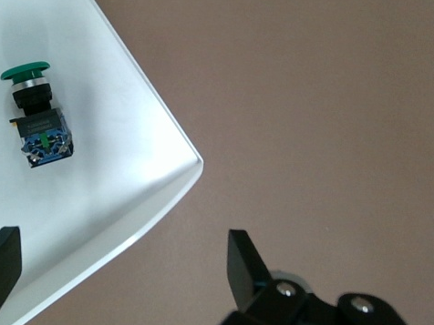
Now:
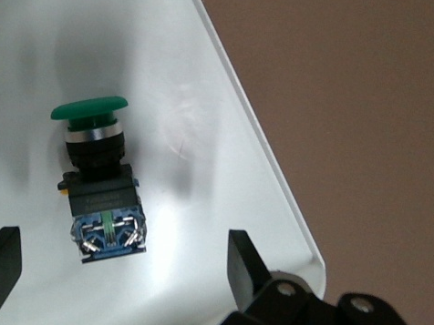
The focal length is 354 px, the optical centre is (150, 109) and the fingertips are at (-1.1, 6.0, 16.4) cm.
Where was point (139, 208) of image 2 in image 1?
[64, 128]
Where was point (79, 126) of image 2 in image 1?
[18, 81]
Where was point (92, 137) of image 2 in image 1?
[26, 86]
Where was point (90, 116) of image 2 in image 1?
[24, 73]
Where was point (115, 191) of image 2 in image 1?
[45, 118]
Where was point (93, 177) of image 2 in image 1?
[31, 112]
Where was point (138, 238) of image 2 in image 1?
[65, 148]
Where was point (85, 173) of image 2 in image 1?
[25, 109]
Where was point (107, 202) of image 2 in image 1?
[41, 126]
